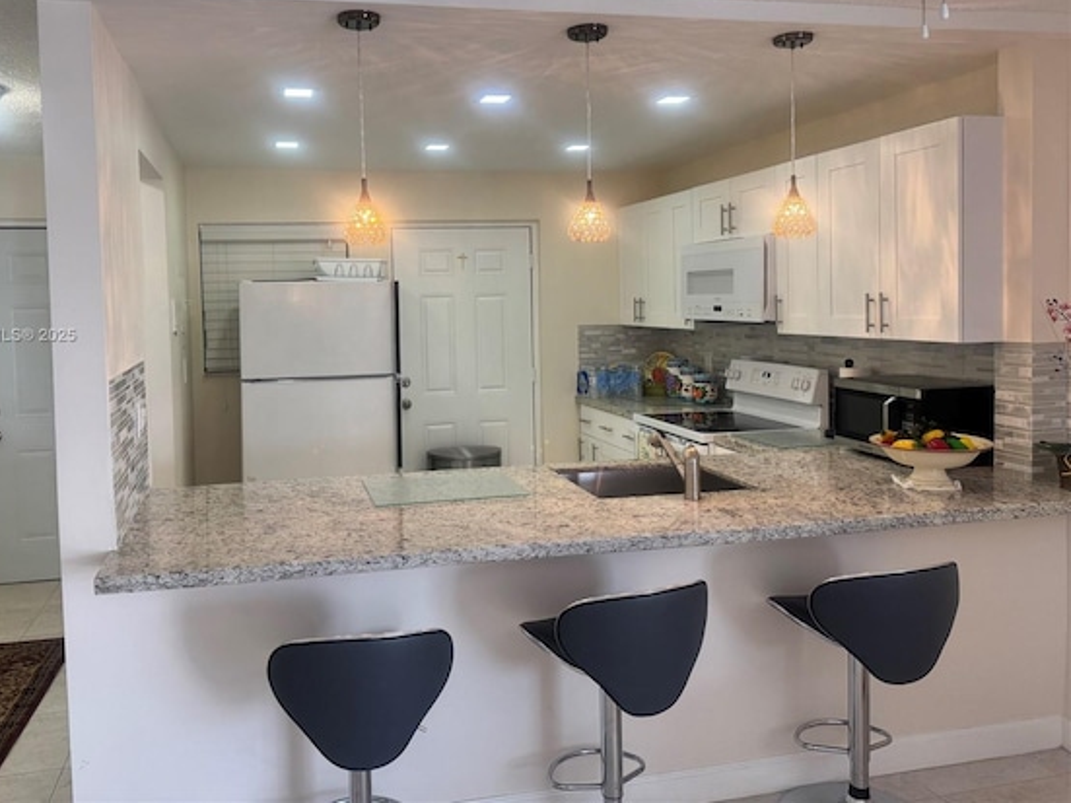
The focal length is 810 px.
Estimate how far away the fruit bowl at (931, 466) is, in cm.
244.9
